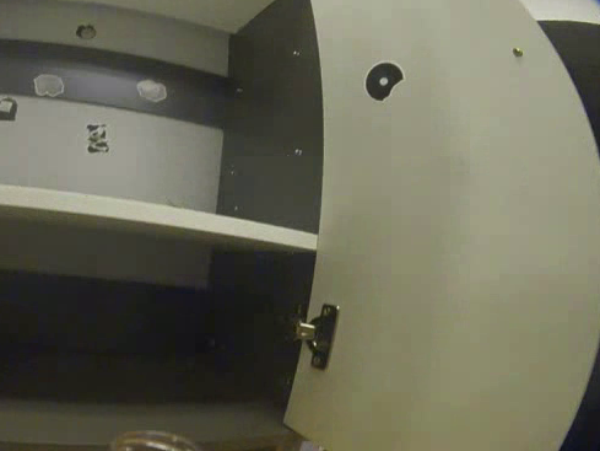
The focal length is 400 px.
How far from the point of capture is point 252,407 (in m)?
0.361

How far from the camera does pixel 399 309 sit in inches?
11.05

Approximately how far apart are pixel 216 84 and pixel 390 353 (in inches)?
21.74

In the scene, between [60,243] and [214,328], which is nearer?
[60,243]

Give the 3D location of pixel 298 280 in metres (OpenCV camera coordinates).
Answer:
(0.000, 0.060, 0.384)

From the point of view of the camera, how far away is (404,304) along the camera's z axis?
278 mm

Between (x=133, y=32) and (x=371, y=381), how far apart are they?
64.6 centimetres

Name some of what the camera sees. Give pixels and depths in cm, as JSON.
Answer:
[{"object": "cabinet", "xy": [38, 419], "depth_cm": 22.2}]

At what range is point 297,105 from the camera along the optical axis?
0.455 m

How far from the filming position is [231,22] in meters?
0.620

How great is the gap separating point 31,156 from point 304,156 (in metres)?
0.367

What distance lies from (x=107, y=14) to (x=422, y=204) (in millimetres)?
592

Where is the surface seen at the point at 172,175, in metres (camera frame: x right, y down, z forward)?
(-0.188, -0.089, 0.570)

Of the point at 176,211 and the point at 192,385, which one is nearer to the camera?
the point at 176,211

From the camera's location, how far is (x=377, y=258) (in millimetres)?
310

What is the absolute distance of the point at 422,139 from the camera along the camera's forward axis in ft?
0.963

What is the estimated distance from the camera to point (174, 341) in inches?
20.84

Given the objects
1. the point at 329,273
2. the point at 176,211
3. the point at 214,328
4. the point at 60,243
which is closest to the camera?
the point at 176,211
